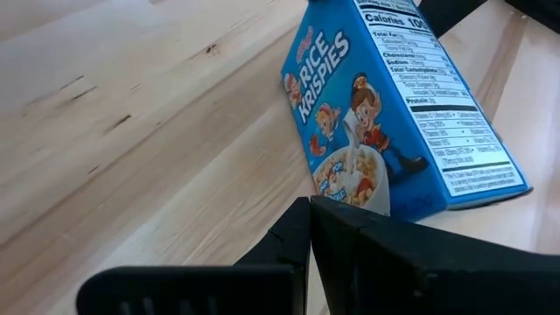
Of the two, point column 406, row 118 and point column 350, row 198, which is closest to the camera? point column 406, row 118
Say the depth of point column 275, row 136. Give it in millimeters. 206
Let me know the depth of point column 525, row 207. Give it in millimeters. 244
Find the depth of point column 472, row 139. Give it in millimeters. 117
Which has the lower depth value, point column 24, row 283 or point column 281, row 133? point column 24, row 283
